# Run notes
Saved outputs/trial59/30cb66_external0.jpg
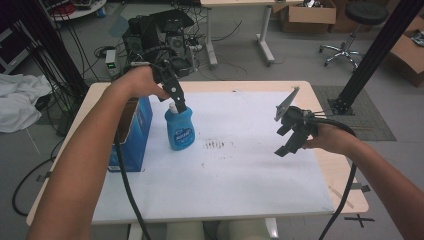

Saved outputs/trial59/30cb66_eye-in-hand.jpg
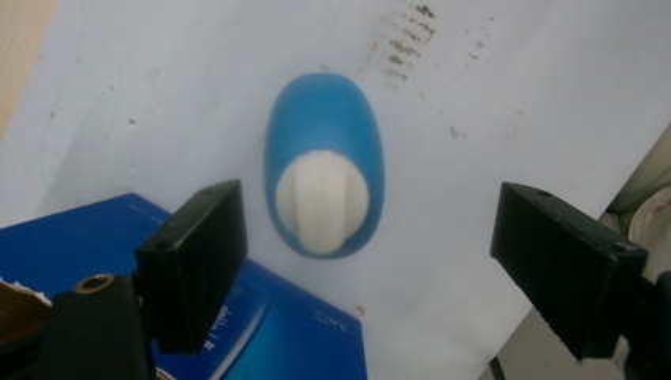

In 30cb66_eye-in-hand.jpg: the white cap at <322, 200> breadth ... 3.3 cm
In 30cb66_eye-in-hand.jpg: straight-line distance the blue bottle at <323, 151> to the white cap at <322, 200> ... 2.0 cm
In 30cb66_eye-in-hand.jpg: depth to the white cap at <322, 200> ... 11.3 cm
